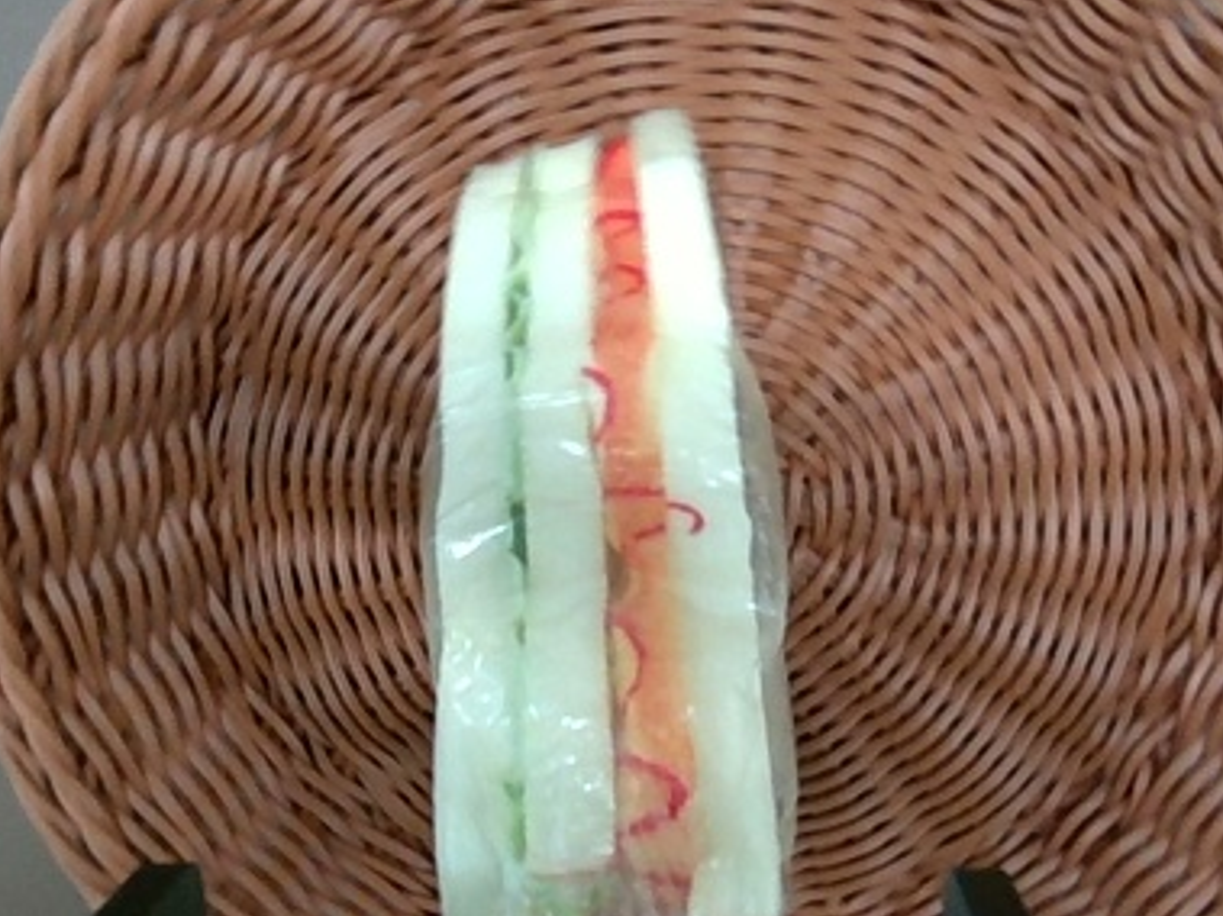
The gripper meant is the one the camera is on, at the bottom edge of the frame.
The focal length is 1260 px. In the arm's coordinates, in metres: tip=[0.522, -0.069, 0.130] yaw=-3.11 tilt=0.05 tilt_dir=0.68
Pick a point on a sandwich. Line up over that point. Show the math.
Sandwich: pixel (598, 585)
Going straight down, the gripper lands at: (586, 875)
Offset right in the picture: about 0.001 m
Offset up in the picture: about 0.036 m
Picture right, in the arm's axes = (cos(yaw), sin(yaw)) = (cos(-3.11), sin(-3.11)) = (-1.000, -0.032)
Picture up, in the arm's axes = (-sin(yaw), cos(yaw)) = (0.032, -1.000)
Move = offset right * picture right + offset up * picture up = 0.001 * (-1.000, -0.032) + 0.036 * (0.032, -1.000) = (0.000, -0.036) m
New position = tip + move = (0.522, -0.069) + (0.000, -0.036) = (0.522, -0.105) m
Length of the move = sqrt(0.000^2 + (-0.036)^2) = 0.036 m
Lined up before moving (within 0.02 m)? 0.036 >= 0.02, so no
